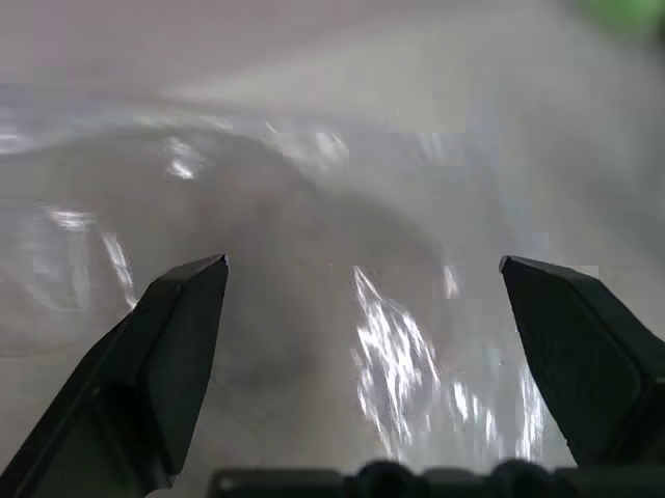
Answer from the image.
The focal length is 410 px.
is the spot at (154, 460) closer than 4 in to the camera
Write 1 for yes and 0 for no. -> 1
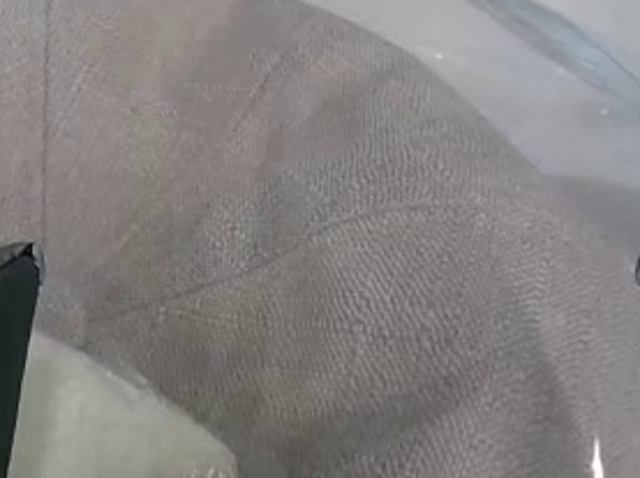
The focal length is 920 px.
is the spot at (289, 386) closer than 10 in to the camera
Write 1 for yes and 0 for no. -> 1
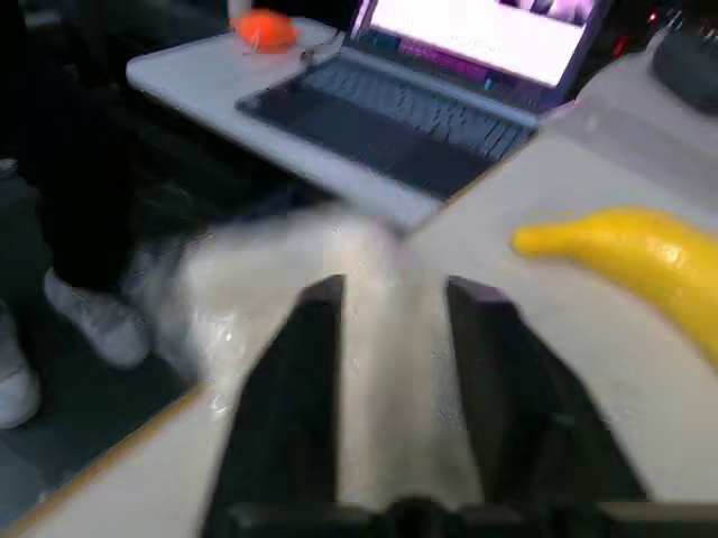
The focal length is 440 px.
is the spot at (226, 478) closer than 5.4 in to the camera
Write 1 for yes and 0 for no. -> 1
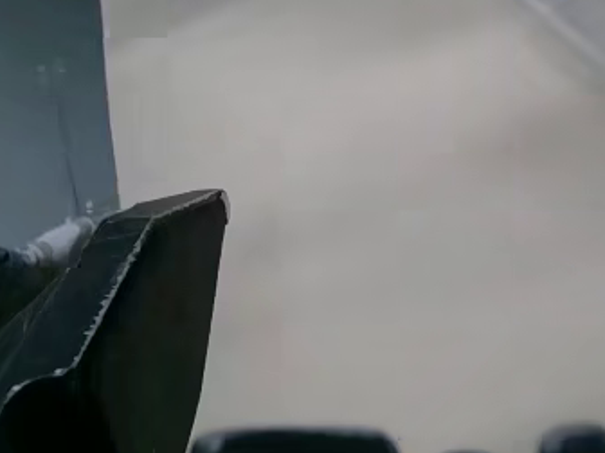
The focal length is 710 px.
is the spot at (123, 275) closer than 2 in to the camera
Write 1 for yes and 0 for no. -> 0
